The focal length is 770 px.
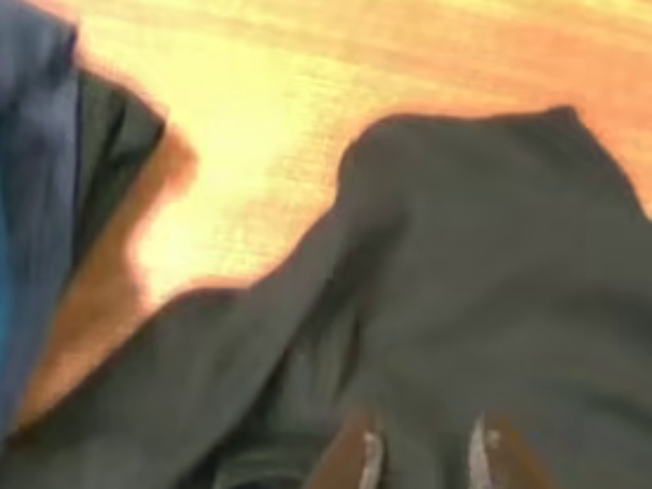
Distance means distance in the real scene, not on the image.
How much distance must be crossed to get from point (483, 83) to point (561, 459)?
0.637ft

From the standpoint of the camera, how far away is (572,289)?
1.188 feet

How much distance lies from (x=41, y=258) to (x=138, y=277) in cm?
4.9

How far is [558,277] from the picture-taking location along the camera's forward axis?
36.4 centimetres

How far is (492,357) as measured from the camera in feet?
1.141

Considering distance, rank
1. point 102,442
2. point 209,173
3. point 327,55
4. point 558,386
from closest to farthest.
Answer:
point 102,442 → point 558,386 → point 209,173 → point 327,55

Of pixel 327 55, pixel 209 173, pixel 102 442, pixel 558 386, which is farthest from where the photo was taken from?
pixel 327 55

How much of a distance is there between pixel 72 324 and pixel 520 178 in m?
0.217

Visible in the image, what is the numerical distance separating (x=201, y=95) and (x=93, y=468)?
0.578 feet

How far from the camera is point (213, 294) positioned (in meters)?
0.350

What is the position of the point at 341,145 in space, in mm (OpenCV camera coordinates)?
(8, -50, 383)

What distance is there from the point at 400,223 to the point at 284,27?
125 mm

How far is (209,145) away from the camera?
37.7cm

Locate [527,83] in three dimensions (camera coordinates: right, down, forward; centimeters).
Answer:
(11.0, -8.8, 40.5)

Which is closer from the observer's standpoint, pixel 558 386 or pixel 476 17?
pixel 558 386

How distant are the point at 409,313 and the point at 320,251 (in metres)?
0.050

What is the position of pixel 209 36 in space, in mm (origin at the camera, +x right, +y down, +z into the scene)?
(-59, -107, 399)

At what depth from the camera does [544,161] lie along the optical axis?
38.4cm

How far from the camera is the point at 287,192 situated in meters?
0.371

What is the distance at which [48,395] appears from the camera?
33.1 centimetres

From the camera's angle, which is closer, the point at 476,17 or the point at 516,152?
the point at 516,152

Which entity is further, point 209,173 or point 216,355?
point 209,173

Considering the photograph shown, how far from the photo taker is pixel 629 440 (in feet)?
1.109
